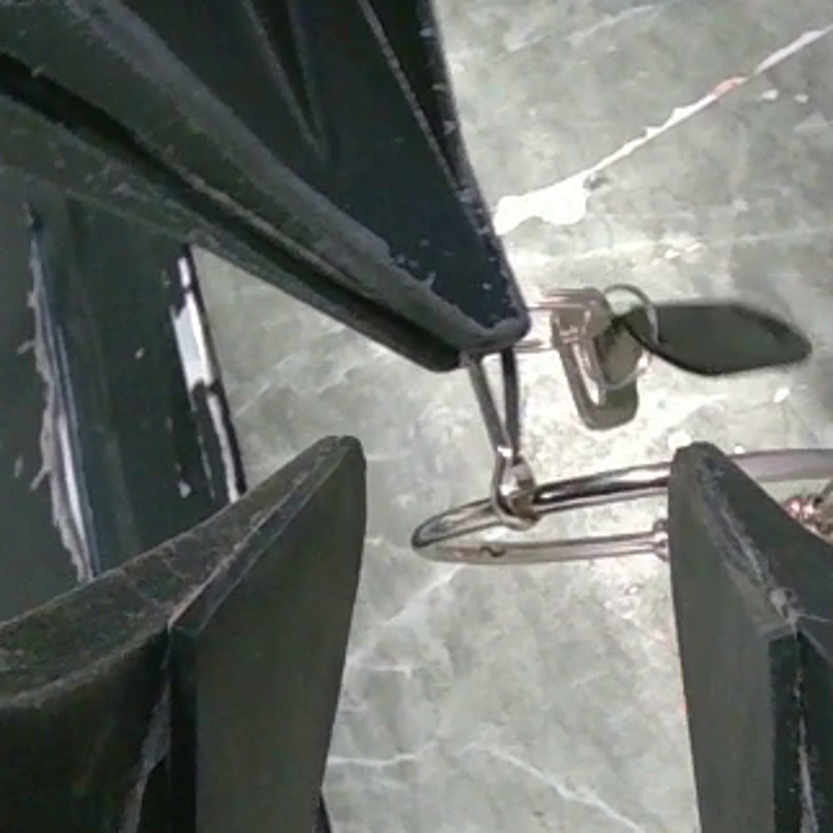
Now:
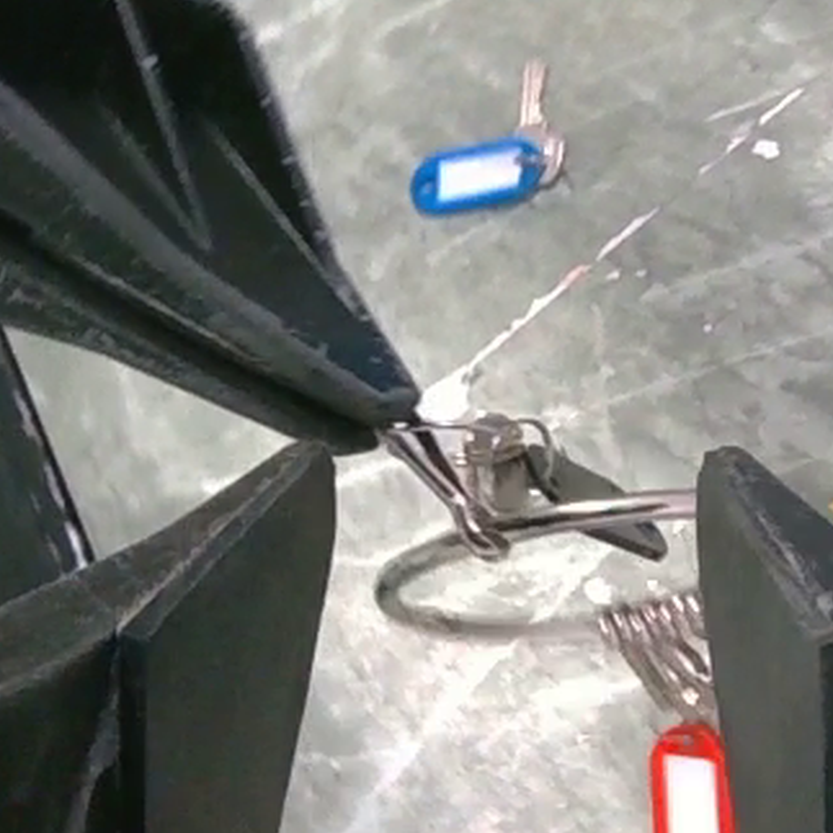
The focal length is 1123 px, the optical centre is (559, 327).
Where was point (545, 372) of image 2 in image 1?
[673, 193]
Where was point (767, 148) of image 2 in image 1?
out of view
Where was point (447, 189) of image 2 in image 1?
out of view
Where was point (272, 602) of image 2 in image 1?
on the gripper
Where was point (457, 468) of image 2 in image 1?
moved
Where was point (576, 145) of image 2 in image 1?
out of view
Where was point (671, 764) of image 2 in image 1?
hidden
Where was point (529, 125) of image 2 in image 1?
out of view
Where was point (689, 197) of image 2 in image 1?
out of view
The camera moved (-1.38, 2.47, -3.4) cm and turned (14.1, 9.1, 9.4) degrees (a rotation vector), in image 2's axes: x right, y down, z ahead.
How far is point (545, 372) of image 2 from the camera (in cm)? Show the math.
Match in image 1: (673, 193)
Lens distortion: small
With the camera's turn undone = (673, 193) rotated by (-14.1, -9.1, -9.4) degrees = (493, 468)
Shift in y = 468 − 372 = 96 px
Pixels from centre = 468 − 327 = 141 px
Depth = (focal length × move down − pixels from centre × move ahead) ÷ shift = (1123 × 2.47 − 141 × (-3.4)) ÷ 96 = (2773.81 − (-479.4)) ÷ 96 = 3253.21 ÷ 96 = 33.9 cm
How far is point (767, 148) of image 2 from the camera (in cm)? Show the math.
Match in image 1: out of view, so can't triangulate
Depth ≈ 34.2 cm
